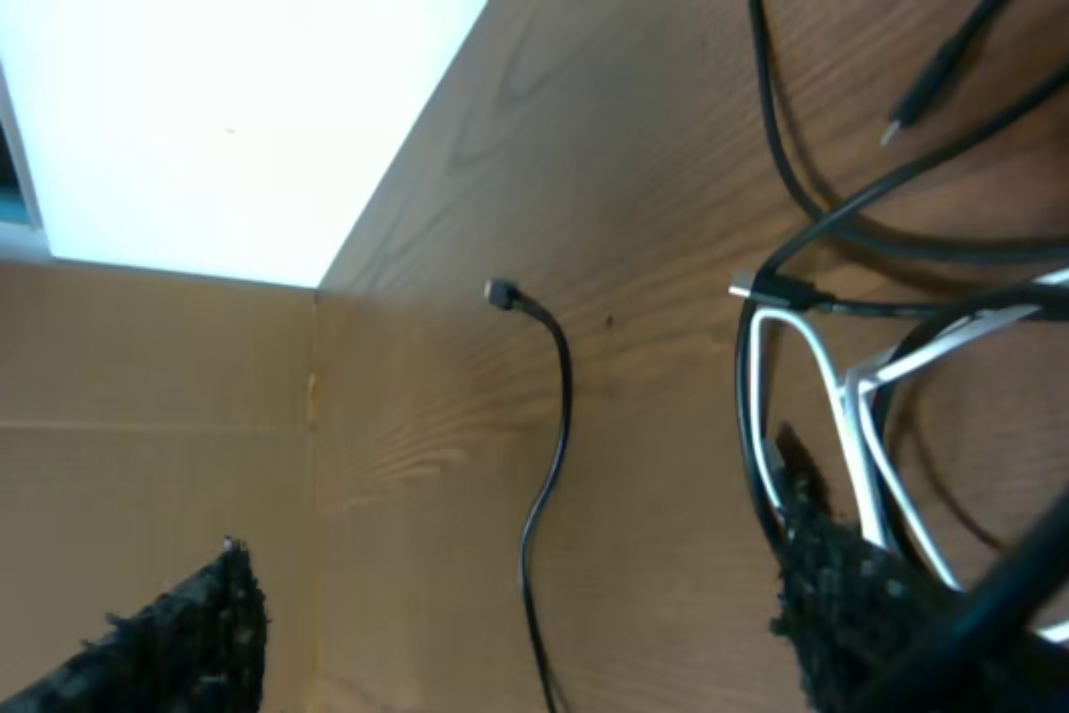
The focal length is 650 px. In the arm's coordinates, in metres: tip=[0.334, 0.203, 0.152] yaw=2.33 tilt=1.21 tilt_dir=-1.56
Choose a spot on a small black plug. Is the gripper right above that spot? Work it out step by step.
Small black plug: pixel (501, 293)
Where the gripper would land: (1055, 570)
Error right in the picture ≈ -0.284 m
Error up in the picture ≈ 0.167 m
Picture right, in the arm's axes = (cos(yaw), sin(yaw)) = (cos(2.33), sin(2.33)) = (-0.688, 0.725)
Picture up, in the arm's axes = (-sin(yaw), cos(yaw)) = (-0.725, -0.688)
Move = error right * picture right + error up * picture up = -0.284 * (-0.688, 0.725) + 0.167 * (-0.725, -0.688) = (0.074, -0.321) m
New position = tip + move = (0.334, 0.203) + (0.074, -0.321) = (0.408, -0.118) m
Length of the move = sqrt(0.074^2 + (-0.321)^2) = 0.329 m
Lined up (within 0.02 m)? 0.329 >= 0.02, so no
